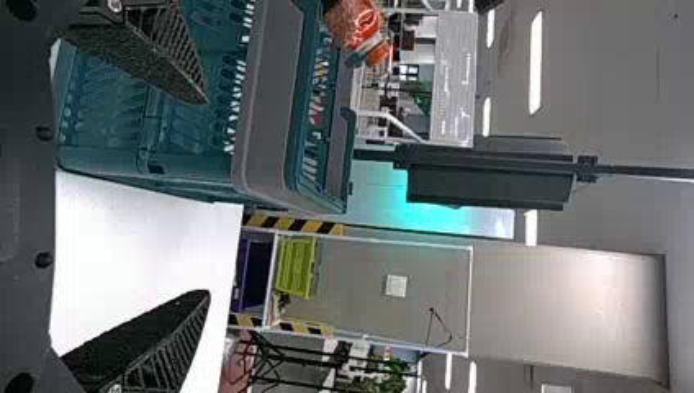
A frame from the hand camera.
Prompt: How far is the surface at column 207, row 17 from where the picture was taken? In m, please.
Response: 0.34 m

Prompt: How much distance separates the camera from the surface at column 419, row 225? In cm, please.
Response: 230 cm

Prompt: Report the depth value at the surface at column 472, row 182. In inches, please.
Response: 63 in

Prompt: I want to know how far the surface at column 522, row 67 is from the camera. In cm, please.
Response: 491 cm

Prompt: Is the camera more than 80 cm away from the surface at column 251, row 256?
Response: Yes

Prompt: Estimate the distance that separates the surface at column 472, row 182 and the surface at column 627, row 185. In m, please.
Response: 1.64 m

